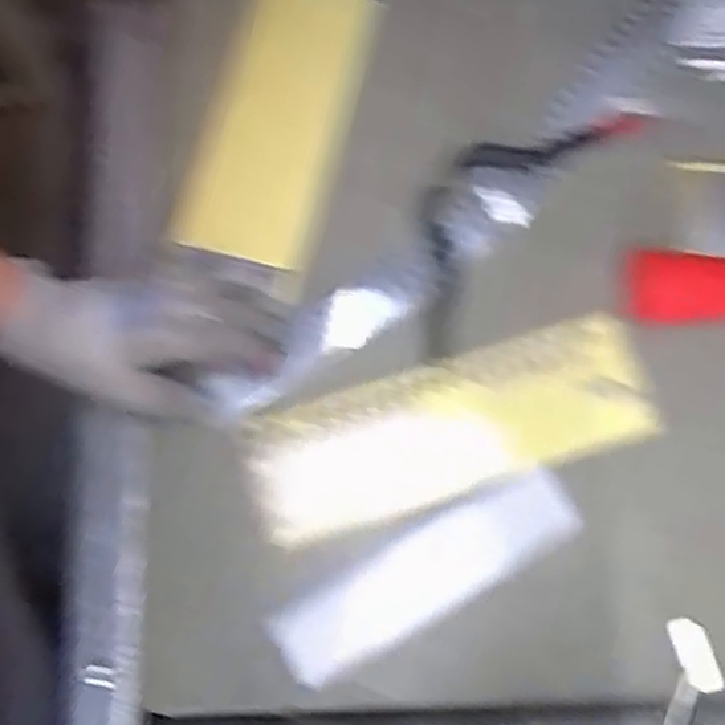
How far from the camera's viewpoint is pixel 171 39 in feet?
2.262

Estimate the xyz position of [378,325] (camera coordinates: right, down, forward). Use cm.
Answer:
(1.1, -2.5, 62.9)

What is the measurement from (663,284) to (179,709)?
16.02 inches

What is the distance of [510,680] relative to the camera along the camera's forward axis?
64.0 centimetres

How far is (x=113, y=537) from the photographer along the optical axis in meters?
0.609

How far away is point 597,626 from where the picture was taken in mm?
636

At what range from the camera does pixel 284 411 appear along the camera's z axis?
0.617m

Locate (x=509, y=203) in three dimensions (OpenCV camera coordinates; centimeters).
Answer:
(10.3, -11.2, 65.6)

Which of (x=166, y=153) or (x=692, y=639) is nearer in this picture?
(x=692, y=639)

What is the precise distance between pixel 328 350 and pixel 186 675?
221 mm

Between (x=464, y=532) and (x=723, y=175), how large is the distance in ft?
1.027

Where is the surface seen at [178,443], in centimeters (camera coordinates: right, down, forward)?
(-11.8, 5.2, 61.5)

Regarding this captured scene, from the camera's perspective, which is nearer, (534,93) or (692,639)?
(692,639)

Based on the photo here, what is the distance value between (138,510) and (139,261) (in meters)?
0.162

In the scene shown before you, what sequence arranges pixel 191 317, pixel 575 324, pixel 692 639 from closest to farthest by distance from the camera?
pixel 692 639
pixel 191 317
pixel 575 324

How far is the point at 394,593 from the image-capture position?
0.594 m

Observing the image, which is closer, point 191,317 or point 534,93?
point 191,317

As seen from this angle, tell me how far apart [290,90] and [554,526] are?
36.7 cm

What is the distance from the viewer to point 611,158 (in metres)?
0.661

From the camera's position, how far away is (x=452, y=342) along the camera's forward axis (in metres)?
0.621

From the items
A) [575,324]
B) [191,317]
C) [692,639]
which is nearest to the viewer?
[692,639]

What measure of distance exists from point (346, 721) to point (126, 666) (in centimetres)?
14.0

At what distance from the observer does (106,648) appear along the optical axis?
0.593 metres
